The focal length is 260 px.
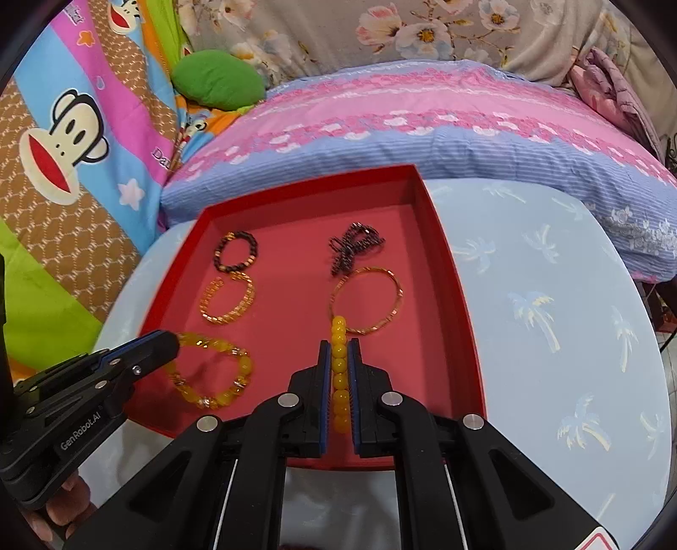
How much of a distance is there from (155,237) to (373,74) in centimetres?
84.2

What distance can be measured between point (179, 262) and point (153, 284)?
0.116 metres

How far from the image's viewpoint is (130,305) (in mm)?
282

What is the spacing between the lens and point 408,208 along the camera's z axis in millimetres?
260

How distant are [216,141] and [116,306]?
17.64 inches

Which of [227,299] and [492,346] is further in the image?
[227,299]

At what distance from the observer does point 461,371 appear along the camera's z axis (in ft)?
0.422

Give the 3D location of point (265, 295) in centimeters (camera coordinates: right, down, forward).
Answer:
(-6.7, 1.0, 23.0)

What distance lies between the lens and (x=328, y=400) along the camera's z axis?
7.9cm

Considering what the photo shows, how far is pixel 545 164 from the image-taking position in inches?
9.82

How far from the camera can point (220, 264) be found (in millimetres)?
268

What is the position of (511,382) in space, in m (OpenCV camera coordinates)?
(0.112, 0.063, 0.135)

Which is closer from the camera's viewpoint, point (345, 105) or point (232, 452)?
point (232, 452)

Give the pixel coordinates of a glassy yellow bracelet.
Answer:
(211,372)

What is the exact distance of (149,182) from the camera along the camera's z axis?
38.1 cm

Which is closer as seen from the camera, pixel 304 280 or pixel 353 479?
pixel 353 479

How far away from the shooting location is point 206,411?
0.551 ft

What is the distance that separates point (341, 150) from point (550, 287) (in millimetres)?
295
